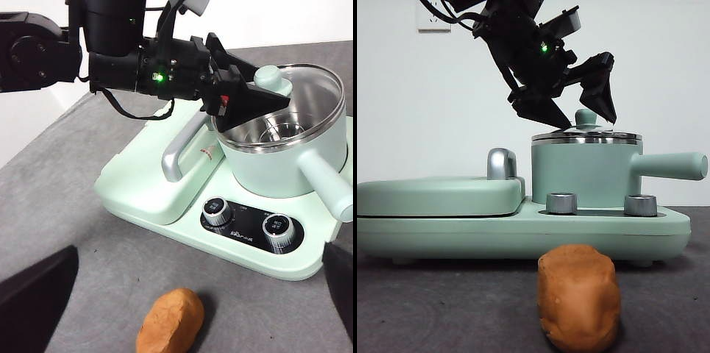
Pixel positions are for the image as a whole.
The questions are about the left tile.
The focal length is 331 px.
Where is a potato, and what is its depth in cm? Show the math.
Pixel: (170, 321)
Edges: (148, 313), (194, 336)
Span in pixels = sqrt((194 - 148)^2 + (336 - 313)^2) = 51 px
Real span: about 5.8 cm
Depth = focal length * real span / span in pixels = 331 * 5.8 / 51 = 37.6 cm
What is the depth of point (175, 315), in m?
0.364
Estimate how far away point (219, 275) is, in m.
0.433
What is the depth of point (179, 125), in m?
0.543
